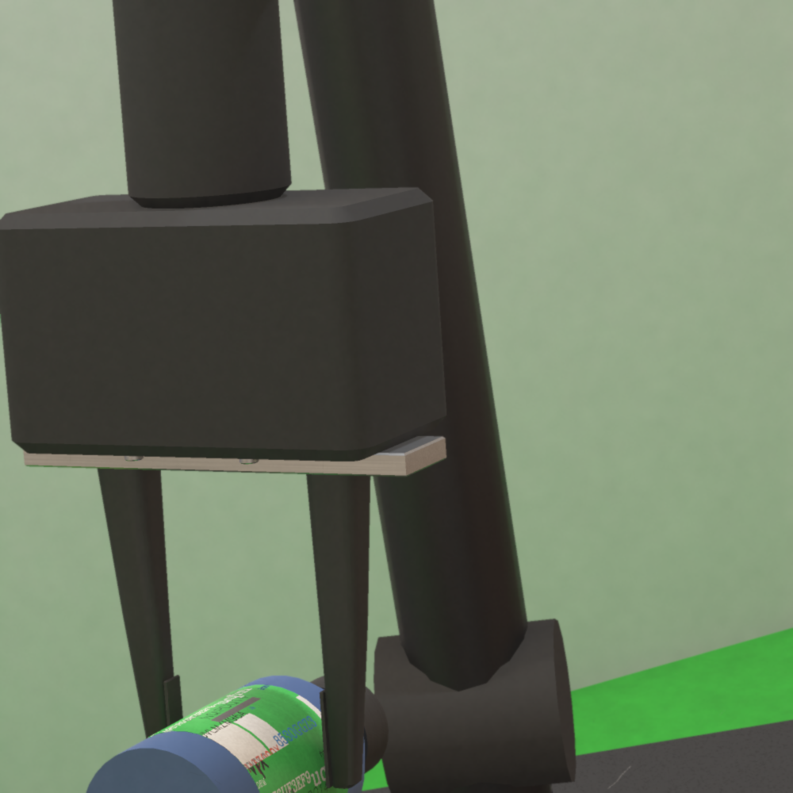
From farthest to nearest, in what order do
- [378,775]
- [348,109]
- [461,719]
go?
[378,775]
[461,719]
[348,109]

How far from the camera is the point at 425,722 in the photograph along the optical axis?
1196 millimetres

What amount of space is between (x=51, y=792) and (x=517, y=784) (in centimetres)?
208.2

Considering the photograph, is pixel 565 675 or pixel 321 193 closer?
pixel 321 193

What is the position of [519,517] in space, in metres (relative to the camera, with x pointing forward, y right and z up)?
(3.330, 0.149, -0.147)

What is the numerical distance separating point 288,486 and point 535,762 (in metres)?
2.035

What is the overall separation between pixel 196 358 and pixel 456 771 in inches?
21.80

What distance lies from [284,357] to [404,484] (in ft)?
1.646

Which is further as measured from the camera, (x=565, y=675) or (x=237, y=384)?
(x=565, y=675)

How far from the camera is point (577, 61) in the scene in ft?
10.531

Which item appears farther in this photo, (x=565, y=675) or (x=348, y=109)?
(x=565, y=675)

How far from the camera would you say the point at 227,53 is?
67.8cm

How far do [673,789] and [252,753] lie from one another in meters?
0.764

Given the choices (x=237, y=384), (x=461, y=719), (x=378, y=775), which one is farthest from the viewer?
(x=378, y=775)

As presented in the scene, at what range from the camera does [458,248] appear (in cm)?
114.7

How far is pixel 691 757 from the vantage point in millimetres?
1459

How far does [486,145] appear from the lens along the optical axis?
3199 millimetres

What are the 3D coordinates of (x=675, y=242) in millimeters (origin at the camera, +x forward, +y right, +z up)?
(3308, 337, 187)

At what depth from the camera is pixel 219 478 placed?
3.193 metres

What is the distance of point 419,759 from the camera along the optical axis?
1.200 m

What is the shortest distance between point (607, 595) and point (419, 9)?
233.2cm

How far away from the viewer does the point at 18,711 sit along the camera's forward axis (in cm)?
318.3

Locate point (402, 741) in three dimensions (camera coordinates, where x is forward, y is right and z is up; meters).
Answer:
(1.198, 0.003, -0.151)
